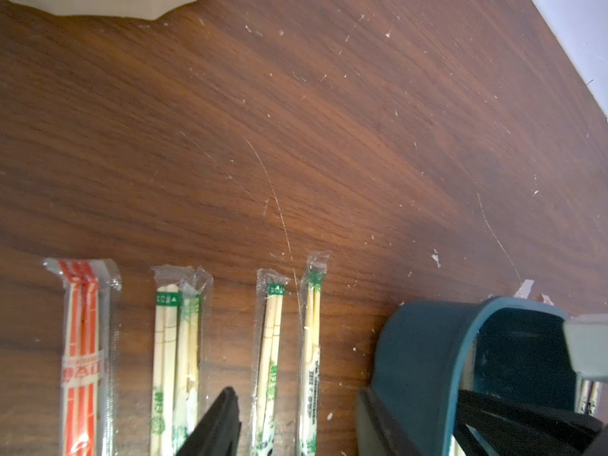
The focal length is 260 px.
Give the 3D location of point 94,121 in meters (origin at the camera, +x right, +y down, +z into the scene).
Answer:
(-0.092, -0.043, 0.112)

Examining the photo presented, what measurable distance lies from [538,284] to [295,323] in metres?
0.336

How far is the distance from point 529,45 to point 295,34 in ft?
1.076

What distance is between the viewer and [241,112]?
0.479ft

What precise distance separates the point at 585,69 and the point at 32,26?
0.623 m

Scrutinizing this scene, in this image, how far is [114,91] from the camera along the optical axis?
11.7cm

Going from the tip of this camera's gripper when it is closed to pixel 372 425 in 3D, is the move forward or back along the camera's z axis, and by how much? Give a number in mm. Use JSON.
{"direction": "back", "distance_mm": 20}

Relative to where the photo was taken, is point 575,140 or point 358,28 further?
point 575,140

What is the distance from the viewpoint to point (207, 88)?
0.138 metres

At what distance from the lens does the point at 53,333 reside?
9.9 cm

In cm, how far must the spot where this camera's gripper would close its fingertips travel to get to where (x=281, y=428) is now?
7.8

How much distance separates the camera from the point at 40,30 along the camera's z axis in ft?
0.347

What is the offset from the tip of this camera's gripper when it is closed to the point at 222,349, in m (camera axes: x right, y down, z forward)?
(-0.041, 0.004, 0.040)

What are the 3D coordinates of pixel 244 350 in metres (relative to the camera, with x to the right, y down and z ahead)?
(-0.033, 0.064, 0.137)

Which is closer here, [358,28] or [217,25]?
[217,25]

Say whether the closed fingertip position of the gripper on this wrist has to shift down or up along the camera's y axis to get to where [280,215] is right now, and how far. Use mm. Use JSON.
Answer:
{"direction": "up", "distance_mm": 63}

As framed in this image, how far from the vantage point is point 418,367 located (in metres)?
0.139

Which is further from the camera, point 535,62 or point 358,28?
point 535,62

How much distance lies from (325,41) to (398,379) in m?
0.204

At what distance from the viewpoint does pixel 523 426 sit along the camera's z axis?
16.4cm

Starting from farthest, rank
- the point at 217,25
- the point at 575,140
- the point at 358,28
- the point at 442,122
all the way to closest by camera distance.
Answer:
the point at 575,140
the point at 442,122
the point at 358,28
the point at 217,25

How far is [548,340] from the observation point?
8.14 inches

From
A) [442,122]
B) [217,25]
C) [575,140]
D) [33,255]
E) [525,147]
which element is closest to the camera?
[33,255]

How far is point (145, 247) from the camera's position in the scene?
0.387 feet

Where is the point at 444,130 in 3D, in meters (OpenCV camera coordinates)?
(0.124, -0.080, 0.238)

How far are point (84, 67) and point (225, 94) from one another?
6.0 cm

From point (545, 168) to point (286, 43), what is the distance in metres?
0.362
